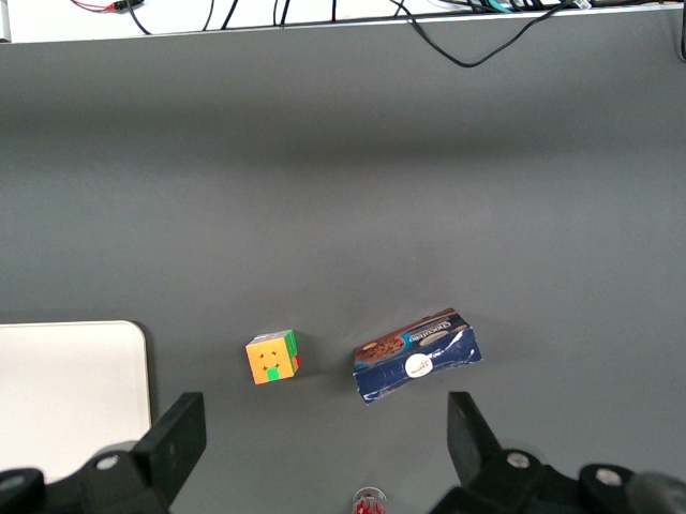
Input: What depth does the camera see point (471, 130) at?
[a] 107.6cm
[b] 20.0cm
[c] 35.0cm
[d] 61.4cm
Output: d
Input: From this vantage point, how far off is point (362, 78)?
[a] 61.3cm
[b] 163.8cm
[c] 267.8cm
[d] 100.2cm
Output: a
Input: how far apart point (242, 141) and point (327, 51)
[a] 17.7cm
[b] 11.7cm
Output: a
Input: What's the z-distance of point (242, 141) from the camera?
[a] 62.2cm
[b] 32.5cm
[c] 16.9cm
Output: a
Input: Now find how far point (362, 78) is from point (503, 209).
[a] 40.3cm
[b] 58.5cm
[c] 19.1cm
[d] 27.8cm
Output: d
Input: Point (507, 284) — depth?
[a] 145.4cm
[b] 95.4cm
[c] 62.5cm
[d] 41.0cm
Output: c
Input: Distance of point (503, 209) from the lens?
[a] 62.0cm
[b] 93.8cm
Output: a
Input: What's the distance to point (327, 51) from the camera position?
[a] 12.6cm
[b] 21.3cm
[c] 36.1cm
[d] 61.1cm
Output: d
